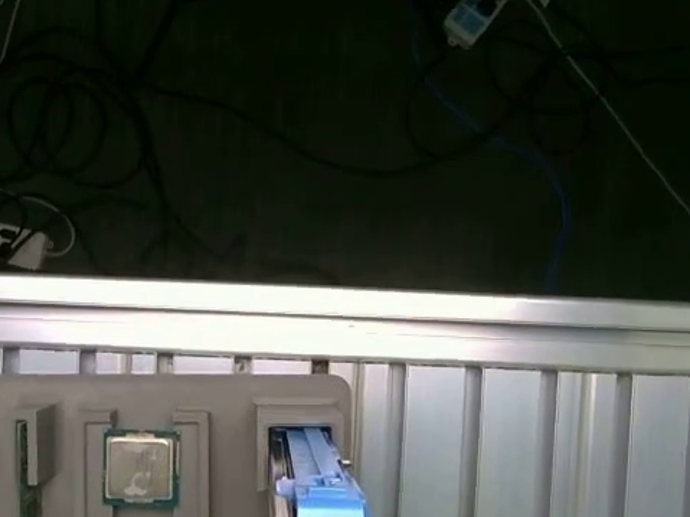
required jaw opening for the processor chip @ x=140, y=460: 3.4 cm.
